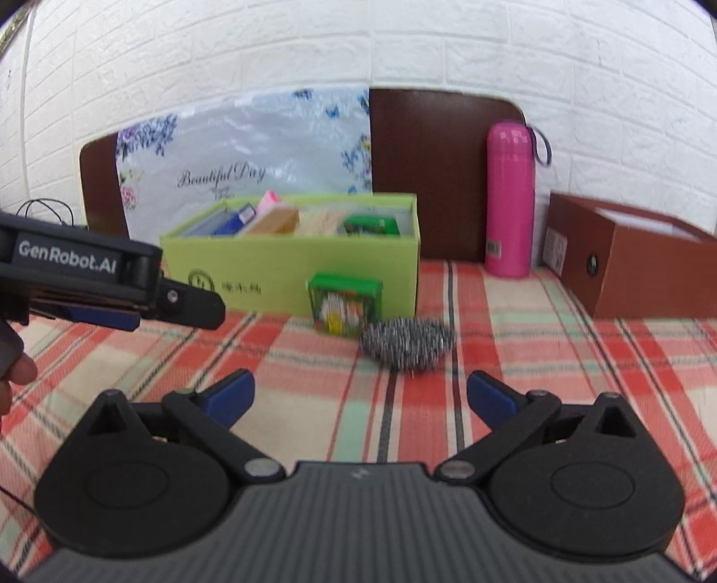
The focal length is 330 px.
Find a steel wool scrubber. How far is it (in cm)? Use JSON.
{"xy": [408, 343], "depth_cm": 24.8}
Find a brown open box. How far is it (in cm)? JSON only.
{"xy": [636, 264], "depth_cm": 25.9}
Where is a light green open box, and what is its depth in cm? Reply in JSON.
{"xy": [278, 273], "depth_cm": 31.4}
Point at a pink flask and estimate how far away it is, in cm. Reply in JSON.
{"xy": [511, 199], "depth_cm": 36.1}
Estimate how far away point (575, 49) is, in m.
0.309
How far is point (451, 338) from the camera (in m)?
0.248
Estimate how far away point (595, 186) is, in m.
0.397
